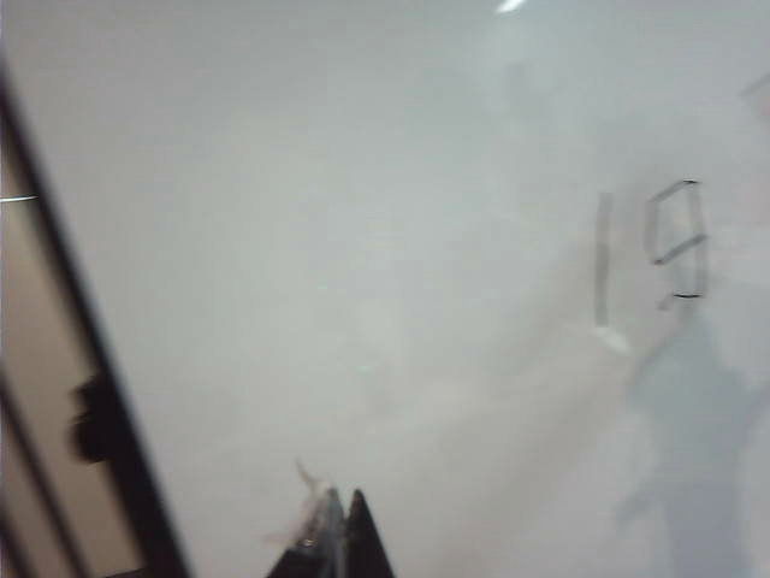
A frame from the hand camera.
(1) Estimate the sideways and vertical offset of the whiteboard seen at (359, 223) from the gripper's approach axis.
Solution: It's 2.7 centimetres left and 10.7 centimetres down.
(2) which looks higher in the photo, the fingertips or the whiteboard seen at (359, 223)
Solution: The whiteboard seen at (359, 223) is higher in the photo.
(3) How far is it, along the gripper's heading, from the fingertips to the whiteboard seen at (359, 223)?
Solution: Estimated 39.7 centimetres.
